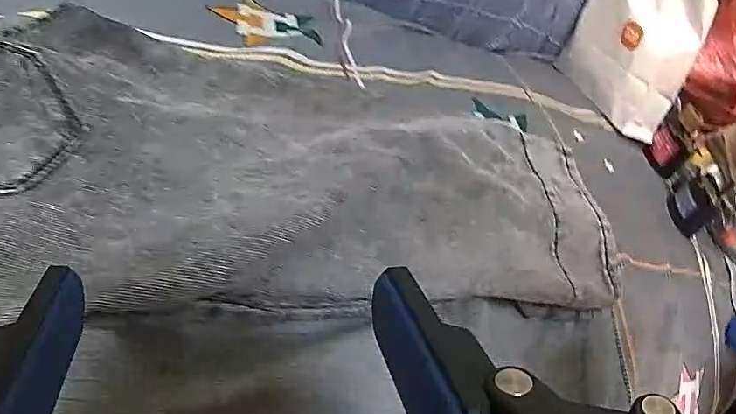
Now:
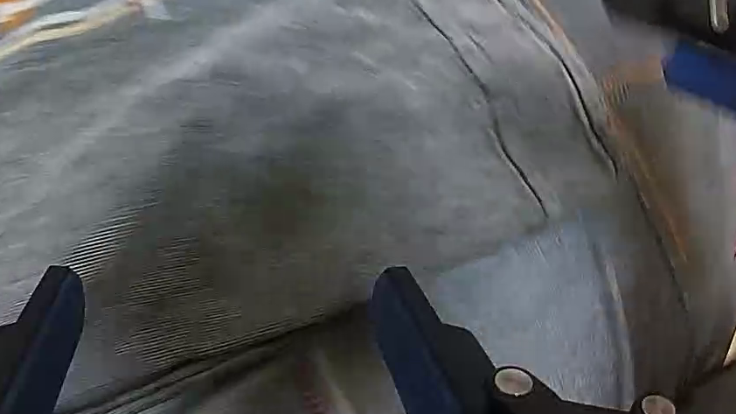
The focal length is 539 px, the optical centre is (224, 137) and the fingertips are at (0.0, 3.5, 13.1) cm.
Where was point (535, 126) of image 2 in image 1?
[577, 251]
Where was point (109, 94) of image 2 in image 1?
[336, 120]
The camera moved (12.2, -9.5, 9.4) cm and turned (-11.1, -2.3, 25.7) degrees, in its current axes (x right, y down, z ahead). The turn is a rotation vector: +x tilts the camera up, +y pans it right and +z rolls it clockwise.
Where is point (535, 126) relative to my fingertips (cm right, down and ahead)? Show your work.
Match in image 1: (577, 251)
Lens distortion: too large to triangulate
Depth ≈ 21.6 cm
Right of the camera ≈ 14.1 cm
Down from the camera ≈ -0.5 cm
From the fingertips = (right, down, depth) - fingertips = (14.1, -0.5, 21.6) - (0.0, 3.5, 13.1) = (14.1, -4.0, 8.5) cm
Is that point where the fingertips would close? no
